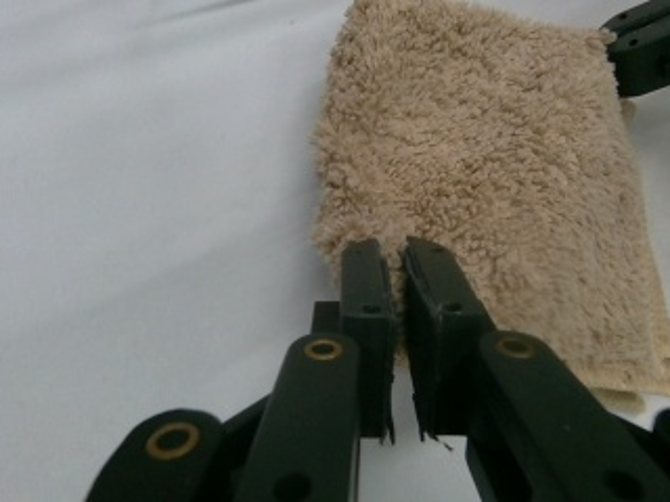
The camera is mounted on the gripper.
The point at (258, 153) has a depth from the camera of 15.7 cm.
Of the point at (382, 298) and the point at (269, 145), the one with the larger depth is the point at (269, 145).
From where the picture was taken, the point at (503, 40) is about 15.5 cm away.
